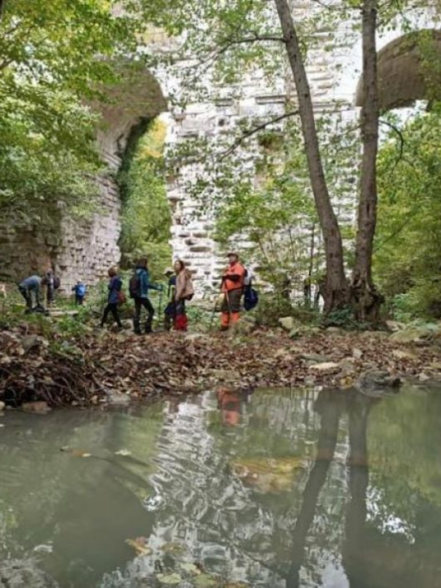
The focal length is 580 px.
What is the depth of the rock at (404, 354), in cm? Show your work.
Edges: (391, 352), (417, 356)
True span ≈ 29.7 cm
Apparent span = √((417 − 391)² + (356 − 352)²) = 26 px
Distance from the camera = focal length × true span / apparent span = 580 × 29.7 / 26 = 662.5 cm
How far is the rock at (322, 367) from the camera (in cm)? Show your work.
Edges: (308, 368), (340, 365)
True span ≈ 30.9 cm
Apparent span = √((340 − 308)² + (368 − 365)²) = 32 px
Distance from the camera = focal length × true span / apparent span = 580 × 30.9 / 32 = 560.1 cm
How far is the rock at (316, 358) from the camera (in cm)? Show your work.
Edges: (302, 358), (330, 359)
True span ≈ 29.8 cm
Apparent span = √((330 − 302)² + (359 − 358)²) = 28 px
Distance from the camera = focal length × true span / apparent span = 580 × 29.8 / 28 = 617.3 cm
